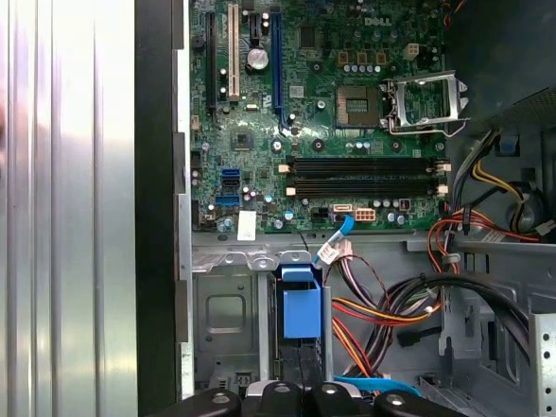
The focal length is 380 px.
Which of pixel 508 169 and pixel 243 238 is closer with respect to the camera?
pixel 243 238

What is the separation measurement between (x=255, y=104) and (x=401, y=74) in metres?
0.14

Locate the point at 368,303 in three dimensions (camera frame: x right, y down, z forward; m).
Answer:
(0.078, 0.082, 0.323)

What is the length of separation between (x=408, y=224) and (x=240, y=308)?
17.8 cm

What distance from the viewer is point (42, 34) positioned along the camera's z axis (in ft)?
1.16

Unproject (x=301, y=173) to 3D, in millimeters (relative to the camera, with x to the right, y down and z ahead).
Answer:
(21, -32, 343)

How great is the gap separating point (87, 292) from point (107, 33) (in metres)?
0.25

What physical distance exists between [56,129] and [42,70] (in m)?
0.06

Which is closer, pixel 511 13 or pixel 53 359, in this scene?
pixel 511 13

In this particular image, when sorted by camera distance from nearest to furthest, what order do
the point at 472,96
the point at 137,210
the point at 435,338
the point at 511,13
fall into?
the point at 137,210, the point at 511,13, the point at 472,96, the point at 435,338

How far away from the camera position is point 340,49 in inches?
14.16

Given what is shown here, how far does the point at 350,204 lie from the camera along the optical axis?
343 millimetres

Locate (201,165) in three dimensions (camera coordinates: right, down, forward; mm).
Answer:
(-69, -40, 341)

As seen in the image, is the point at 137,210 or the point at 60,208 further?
the point at 60,208

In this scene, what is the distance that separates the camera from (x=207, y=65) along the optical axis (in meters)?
0.34

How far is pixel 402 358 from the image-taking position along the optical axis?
0.36 meters

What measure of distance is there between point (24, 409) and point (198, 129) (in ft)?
1.01

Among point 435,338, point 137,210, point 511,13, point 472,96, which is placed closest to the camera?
point 137,210

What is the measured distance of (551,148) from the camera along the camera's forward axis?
1.205 ft

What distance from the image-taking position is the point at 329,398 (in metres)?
0.11

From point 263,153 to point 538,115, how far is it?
0.767 ft

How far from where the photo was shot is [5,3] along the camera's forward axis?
0.35m

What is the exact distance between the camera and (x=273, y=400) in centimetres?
10.5
